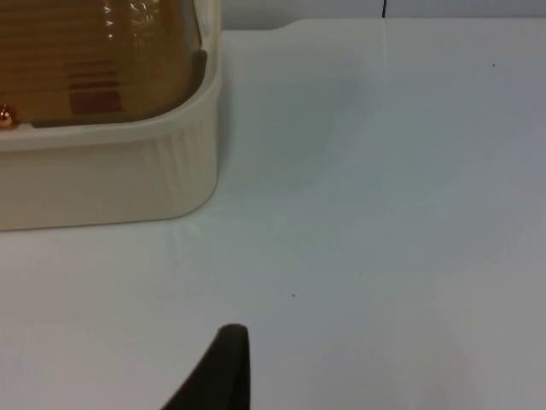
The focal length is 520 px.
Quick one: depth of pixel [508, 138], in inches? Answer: The camera is 22.0 in from pixel [508, 138].
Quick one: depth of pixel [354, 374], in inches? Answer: The camera is 15.7 in from pixel [354, 374].
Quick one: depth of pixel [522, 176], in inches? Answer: The camera is 20.6 in from pixel [522, 176].
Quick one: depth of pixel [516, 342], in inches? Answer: The camera is 16.1 in from pixel [516, 342].
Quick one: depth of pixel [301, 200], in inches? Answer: The camera is 20.3 in from pixel [301, 200].
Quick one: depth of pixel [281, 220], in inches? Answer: The camera is 19.7 in from pixel [281, 220].
